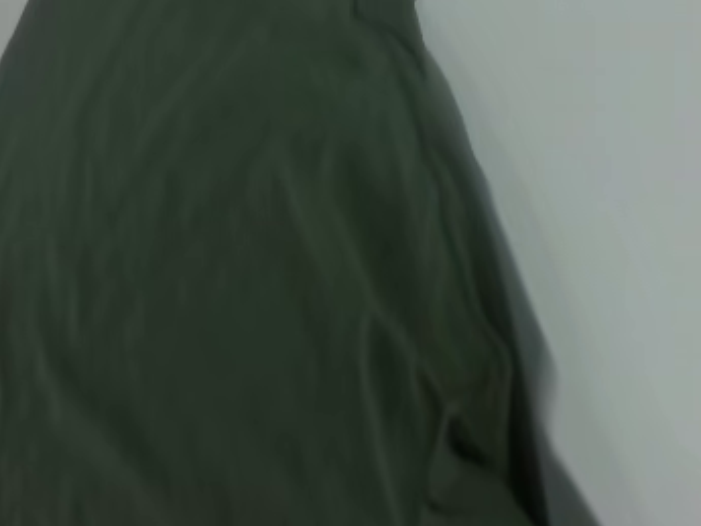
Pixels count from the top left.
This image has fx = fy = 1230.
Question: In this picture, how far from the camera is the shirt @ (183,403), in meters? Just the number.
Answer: 0.37

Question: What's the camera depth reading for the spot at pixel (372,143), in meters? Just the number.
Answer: 0.32

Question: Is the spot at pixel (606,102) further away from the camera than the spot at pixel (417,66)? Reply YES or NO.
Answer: NO

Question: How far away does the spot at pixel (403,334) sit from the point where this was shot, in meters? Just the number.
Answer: 0.28

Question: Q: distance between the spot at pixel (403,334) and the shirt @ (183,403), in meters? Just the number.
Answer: 0.12

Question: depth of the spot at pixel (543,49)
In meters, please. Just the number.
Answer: 0.28

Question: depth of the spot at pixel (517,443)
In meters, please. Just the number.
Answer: 0.25

